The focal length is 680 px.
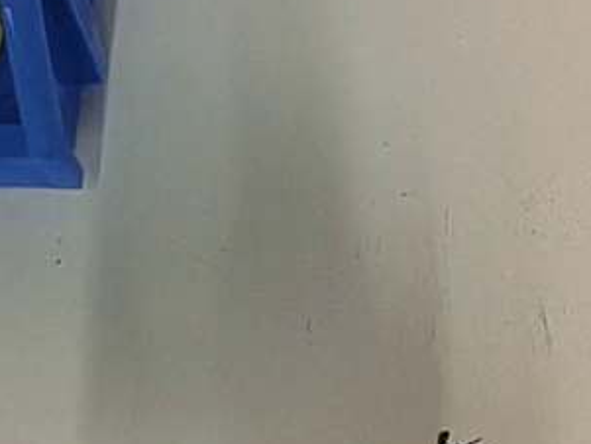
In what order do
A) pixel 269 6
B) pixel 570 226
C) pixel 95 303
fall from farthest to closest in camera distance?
pixel 269 6 → pixel 570 226 → pixel 95 303

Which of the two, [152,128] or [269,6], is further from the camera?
[269,6]

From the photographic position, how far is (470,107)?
0.30 m

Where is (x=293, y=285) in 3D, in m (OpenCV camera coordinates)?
(-0.001, 0.026, 0.275)

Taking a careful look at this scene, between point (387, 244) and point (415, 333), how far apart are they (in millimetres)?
39

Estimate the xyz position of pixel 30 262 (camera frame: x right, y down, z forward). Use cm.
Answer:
(-11.1, 1.8, 27.0)

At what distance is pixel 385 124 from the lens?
29.9cm

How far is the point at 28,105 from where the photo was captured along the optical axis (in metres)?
0.21

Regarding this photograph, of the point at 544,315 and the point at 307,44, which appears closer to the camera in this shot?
the point at 544,315

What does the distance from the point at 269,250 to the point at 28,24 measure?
0.439ft

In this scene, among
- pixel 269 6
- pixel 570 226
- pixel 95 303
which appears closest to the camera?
pixel 95 303

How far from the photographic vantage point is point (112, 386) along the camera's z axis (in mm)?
258

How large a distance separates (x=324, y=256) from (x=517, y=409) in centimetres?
10.4

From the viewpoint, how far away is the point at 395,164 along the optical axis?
0.962ft

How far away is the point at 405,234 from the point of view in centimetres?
28.5

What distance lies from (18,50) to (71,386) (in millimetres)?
136

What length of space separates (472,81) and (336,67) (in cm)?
6.5

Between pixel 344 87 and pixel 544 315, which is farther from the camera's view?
pixel 344 87

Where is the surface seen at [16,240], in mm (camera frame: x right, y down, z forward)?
(-119, 9, 272)

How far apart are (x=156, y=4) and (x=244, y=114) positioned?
0.244ft

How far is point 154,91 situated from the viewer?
0.974 feet

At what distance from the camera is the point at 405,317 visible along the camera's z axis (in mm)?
274

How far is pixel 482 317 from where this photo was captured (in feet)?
0.91
